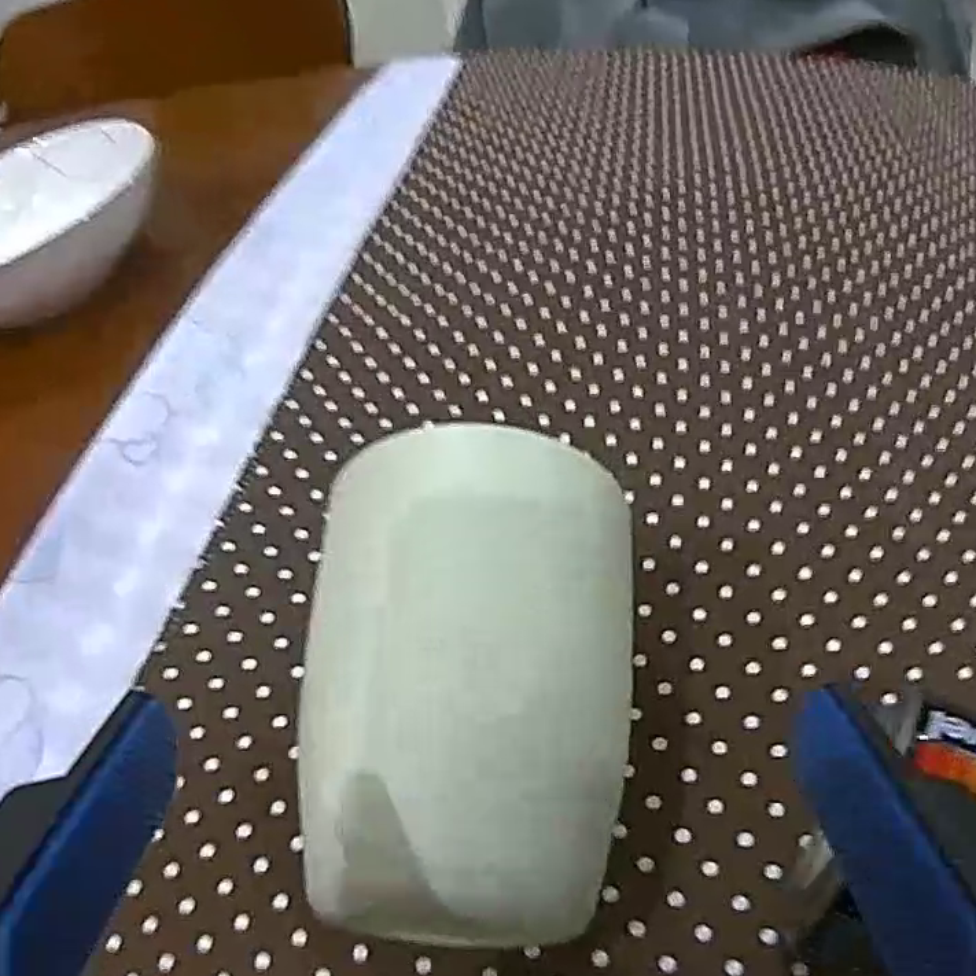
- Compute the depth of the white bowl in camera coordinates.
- 446 millimetres
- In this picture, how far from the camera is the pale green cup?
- 158 millimetres
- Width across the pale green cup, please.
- 70 millimetres
